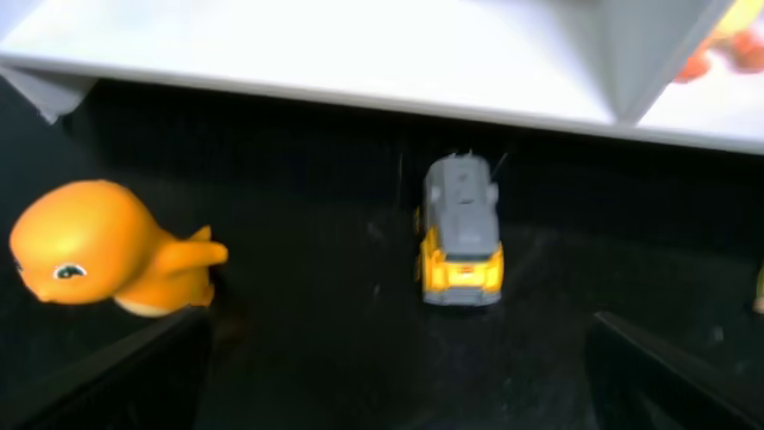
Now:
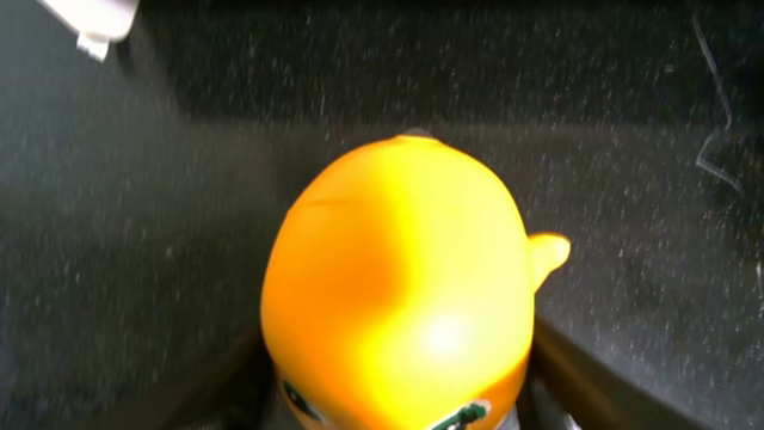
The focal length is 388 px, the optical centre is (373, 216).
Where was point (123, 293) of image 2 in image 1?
out of view
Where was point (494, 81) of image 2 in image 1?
[271, 168]
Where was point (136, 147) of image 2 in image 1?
[38, 177]
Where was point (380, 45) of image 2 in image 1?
[213, 137]
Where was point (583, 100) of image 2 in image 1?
[317, 186]
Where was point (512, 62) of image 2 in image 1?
[286, 158]
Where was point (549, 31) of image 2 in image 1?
[316, 143]
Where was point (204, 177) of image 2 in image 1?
hidden
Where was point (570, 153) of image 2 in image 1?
[296, 216]
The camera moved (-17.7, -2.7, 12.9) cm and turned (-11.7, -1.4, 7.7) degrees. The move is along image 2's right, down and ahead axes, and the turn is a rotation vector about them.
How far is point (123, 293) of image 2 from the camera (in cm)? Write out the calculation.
Same point in image 1: out of view, so can't triangulate
Depth by eye ~ 21.4 cm
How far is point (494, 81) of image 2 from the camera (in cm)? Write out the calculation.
Same point in image 1: (271, 168)
Lens distortion: small
Corrected for the turn = (271, 168) rotated by (11.7, 1.4, -7.7) degrees = (266, 99)
Parallax in x = 266 - 494 = -228 px
Pixels from centre = 266 - 373 = -107 px
Depth = (focal length * move right - pixels from centre * move ahead) / parallax = (388 * (-17.7) - (-107) * 12.9) / (-228) = (-6867.6 - (-1380.3)) / (-228) = -5487.3 / (-228) = 24.1 cm
